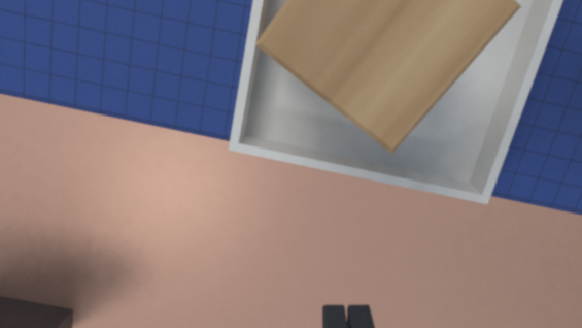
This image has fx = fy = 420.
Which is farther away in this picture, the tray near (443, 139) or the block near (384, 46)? the tray
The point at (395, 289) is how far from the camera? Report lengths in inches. 48.7 inches
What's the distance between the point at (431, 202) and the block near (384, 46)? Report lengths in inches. 44.7 inches
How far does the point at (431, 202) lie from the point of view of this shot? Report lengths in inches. 45.5 inches
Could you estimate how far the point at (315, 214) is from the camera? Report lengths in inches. 46.4 inches
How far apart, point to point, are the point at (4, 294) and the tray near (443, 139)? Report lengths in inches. 59.9 inches
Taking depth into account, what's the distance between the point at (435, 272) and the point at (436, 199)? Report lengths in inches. 9.1 inches
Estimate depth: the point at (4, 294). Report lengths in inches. 51.1 inches
